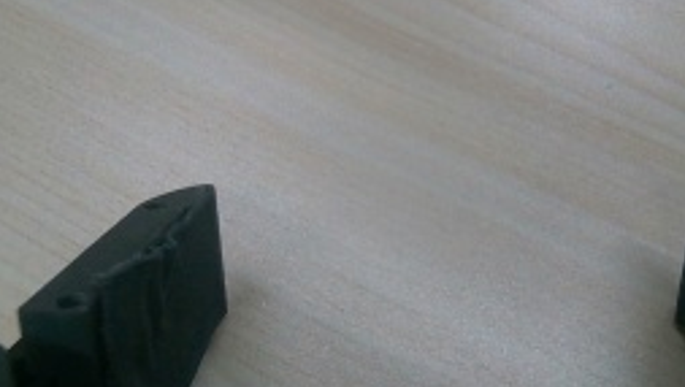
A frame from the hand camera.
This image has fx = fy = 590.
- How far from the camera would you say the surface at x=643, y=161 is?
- 11.3 centimetres
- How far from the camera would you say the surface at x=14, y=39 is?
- 14.1 centimetres
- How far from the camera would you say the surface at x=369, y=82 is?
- 12.7 centimetres
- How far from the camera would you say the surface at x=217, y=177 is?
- 12.0 centimetres
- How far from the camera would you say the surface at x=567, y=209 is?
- 11.0 centimetres
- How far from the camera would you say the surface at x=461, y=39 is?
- 13.0 centimetres
